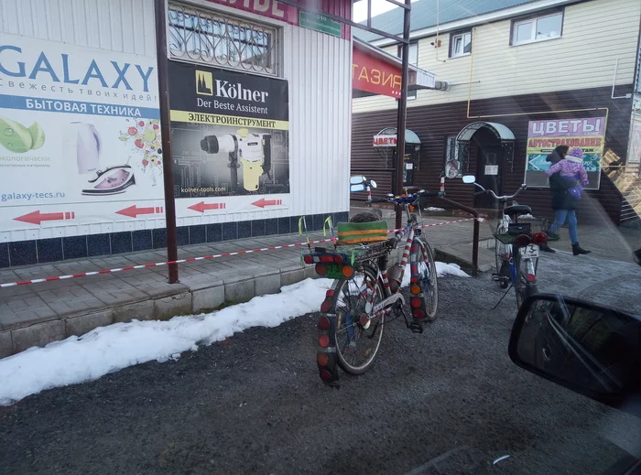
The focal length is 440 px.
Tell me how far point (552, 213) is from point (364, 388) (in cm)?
1224

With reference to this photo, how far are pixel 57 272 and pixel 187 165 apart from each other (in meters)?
2.36

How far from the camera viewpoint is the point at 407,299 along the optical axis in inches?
223

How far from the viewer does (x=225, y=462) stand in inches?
100

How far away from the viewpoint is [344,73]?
8555 mm

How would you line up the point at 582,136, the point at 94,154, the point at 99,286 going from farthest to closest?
the point at 582,136
the point at 94,154
the point at 99,286

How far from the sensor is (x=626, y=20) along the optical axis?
11.8 m

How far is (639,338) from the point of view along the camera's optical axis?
4.75 ft

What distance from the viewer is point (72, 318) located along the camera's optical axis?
3.93m

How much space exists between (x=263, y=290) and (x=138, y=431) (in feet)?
8.86

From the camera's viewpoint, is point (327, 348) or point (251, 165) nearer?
point (327, 348)

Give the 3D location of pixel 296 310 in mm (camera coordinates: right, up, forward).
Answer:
(-278, -840, 5020)

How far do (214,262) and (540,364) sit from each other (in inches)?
191

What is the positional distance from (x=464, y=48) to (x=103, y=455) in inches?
637

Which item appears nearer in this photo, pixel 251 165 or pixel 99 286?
pixel 99 286

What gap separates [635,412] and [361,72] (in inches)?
337

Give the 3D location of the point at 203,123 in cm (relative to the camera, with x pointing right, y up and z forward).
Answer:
(-181, 178, 679)

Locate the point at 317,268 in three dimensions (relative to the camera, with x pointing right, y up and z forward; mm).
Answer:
(-25, -242, 3400)

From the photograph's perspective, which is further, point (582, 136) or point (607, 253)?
point (582, 136)

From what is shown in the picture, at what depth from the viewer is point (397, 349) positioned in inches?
165

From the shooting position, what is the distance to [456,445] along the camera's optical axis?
2.74 meters

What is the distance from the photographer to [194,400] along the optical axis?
10.6 feet

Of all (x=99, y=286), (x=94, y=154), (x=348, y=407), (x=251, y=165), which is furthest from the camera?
(x=251, y=165)
